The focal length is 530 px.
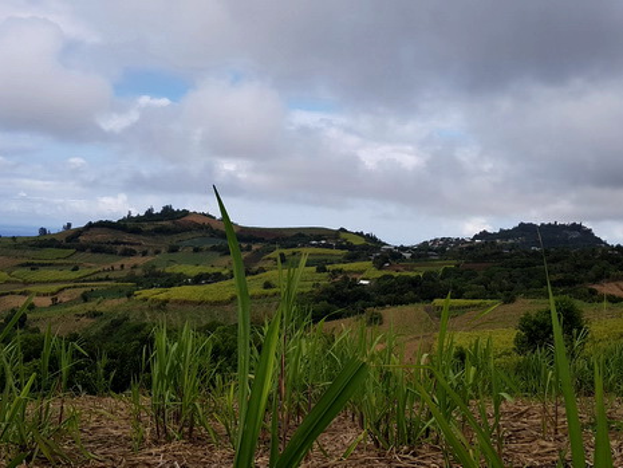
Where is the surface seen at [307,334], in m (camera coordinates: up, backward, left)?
(-0.56, -2.95, 0.02)

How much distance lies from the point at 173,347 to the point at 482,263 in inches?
2964

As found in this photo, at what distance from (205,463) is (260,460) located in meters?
0.23

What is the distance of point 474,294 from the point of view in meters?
54.8

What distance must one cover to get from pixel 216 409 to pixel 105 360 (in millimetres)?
964

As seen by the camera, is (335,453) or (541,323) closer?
(335,453)

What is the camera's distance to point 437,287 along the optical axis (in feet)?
192

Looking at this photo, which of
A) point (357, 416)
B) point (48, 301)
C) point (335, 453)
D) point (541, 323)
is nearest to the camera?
point (335, 453)

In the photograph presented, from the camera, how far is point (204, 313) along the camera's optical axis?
195 ft

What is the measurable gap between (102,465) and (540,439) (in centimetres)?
182

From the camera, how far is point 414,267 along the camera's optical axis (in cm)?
7898

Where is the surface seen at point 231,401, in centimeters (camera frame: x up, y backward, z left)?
(-74, -236, 36)

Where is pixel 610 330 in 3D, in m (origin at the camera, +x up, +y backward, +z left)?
(-4.96, -27.00, -15.33)

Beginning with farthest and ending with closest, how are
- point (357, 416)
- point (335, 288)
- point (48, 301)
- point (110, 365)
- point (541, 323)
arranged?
point (48, 301) > point (335, 288) > point (541, 323) > point (110, 365) > point (357, 416)

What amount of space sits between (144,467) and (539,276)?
71.3 metres

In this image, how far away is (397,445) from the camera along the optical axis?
2141mm

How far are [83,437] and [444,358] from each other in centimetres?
173

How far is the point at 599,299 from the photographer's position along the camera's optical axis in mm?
48378

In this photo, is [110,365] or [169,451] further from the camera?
[110,365]

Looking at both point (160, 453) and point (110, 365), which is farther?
point (110, 365)

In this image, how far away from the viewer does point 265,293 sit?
64393mm

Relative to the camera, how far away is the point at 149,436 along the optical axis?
247 centimetres

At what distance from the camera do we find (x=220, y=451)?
2212 mm
